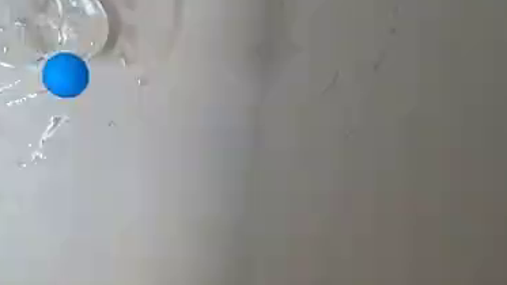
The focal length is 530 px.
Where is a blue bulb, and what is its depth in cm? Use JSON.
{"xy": [67, 72], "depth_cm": 39.6}
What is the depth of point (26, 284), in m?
0.646
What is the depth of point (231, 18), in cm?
57.0
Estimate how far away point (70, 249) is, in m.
0.632
